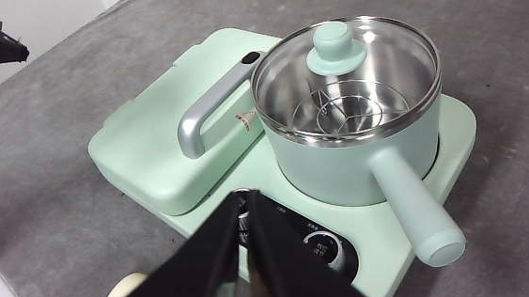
so is the long straight handle at pixel (437, 241) left of the tool tip or what
Write 1 for yes and 0 for no.
=> 0
Along the gripper's pointing direction, how far is the fingertip plane from the long straight handle at pixel (437, 241)?
=> Roughly 0.107 m
What up/down adjustment of the end effector, in its own frame, centers it on the long straight handle at pixel (437, 241)?
=> 0.100 m down
